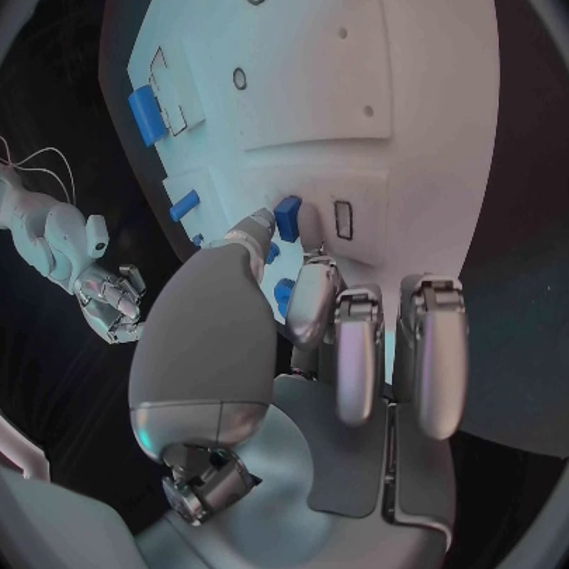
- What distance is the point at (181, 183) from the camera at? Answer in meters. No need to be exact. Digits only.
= 0.21
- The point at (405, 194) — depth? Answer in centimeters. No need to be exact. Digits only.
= 9
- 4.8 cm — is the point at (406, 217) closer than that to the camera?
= no
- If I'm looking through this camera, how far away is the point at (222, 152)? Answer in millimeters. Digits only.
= 154
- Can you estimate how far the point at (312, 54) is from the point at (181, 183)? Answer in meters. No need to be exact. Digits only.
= 0.21
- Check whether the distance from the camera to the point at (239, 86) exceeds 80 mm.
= yes
